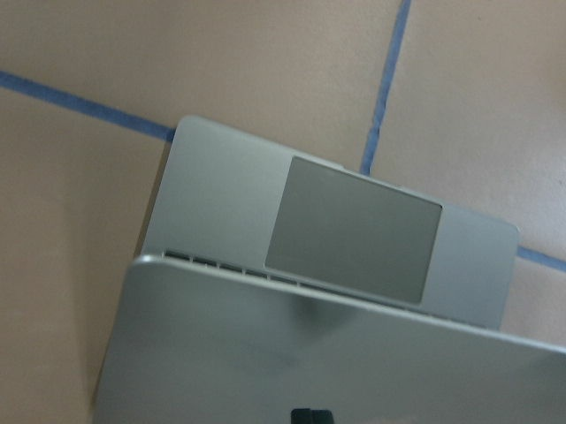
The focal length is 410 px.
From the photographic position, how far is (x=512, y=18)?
0.376 m

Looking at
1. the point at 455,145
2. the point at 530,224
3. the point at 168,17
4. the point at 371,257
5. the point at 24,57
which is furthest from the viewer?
the point at 530,224

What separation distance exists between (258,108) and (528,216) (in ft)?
0.883

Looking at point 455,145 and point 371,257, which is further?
point 455,145

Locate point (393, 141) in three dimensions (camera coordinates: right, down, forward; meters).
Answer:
(0.091, -0.060, 0.340)

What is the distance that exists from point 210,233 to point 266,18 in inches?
6.56

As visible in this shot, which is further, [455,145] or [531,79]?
[531,79]

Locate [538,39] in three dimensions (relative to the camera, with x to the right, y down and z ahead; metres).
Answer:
(0.240, -0.165, 0.385)

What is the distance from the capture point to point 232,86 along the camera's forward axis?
30.1 cm

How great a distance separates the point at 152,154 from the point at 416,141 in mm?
213

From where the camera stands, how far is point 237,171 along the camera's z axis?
294 millimetres

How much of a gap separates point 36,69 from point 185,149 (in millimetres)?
106

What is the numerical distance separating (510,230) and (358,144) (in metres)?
0.161

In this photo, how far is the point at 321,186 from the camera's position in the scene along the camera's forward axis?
0.313 meters

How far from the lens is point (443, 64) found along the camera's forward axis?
35.5 cm

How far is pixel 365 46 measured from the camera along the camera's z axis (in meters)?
0.333

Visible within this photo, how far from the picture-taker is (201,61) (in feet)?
0.969

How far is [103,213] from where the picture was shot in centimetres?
27.6

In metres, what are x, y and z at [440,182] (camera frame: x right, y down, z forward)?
(0.135, -0.028, 0.353)

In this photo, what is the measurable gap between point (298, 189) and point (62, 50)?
18.4 cm

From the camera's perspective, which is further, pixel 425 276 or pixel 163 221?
pixel 425 276

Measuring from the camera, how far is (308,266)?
309 mm

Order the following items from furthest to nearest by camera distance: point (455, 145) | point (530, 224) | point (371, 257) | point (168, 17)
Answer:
point (530, 224)
point (455, 145)
point (371, 257)
point (168, 17)
